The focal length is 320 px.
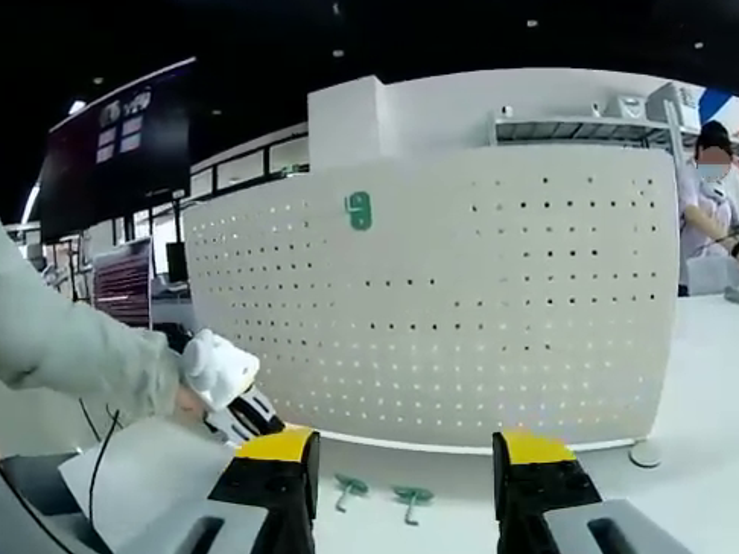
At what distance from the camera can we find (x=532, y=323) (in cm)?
31.3

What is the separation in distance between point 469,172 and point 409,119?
2.798m

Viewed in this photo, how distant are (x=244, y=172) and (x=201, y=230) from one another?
13.666ft

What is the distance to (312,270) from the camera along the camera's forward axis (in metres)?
0.402

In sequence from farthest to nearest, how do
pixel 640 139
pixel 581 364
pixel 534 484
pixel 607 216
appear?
pixel 640 139, pixel 581 364, pixel 607 216, pixel 534 484

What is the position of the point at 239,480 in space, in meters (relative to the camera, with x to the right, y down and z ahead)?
(-0.036, 0.054, 0.069)

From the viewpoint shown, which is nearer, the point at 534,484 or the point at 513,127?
the point at 534,484

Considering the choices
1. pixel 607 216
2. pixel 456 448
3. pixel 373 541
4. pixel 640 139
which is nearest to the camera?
pixel 373 541

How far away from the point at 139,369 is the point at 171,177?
483 mm

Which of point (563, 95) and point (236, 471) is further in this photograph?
point (563, 95)

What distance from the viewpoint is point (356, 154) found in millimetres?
2738

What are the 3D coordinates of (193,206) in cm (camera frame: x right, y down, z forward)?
(-29.9, -11.9, 47.8)

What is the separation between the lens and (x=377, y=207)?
0.357m

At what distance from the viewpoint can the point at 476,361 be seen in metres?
0.343

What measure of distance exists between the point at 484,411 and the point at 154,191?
0.753m

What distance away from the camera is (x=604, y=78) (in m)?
1.939

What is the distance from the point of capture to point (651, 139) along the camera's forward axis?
1.798m

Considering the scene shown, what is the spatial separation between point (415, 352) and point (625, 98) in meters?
2.712

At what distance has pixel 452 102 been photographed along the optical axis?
2560 mm

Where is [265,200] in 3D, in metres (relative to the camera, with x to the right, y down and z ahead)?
(-0.143, -0.104, 0.415)

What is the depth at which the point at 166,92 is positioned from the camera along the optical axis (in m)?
0.553

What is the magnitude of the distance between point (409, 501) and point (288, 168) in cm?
402.0
